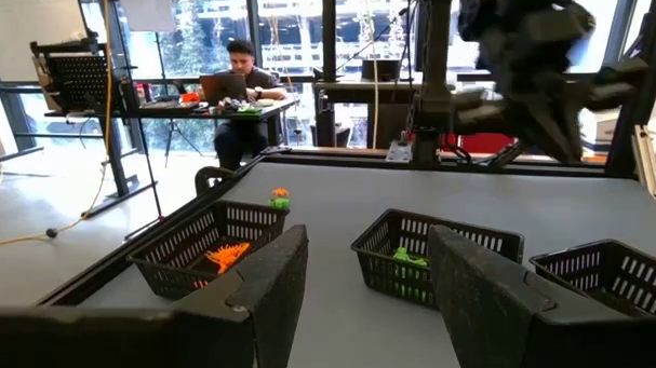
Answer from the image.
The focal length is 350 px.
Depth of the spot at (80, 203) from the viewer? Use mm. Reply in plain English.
The spot at (80, 203) is at a depth of 2727mm.

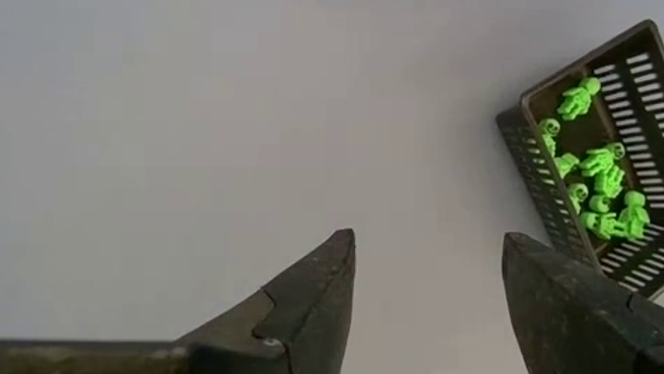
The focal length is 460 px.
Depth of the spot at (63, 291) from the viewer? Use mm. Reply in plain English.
The spot at (63, 291) is at a depth of 249mm.

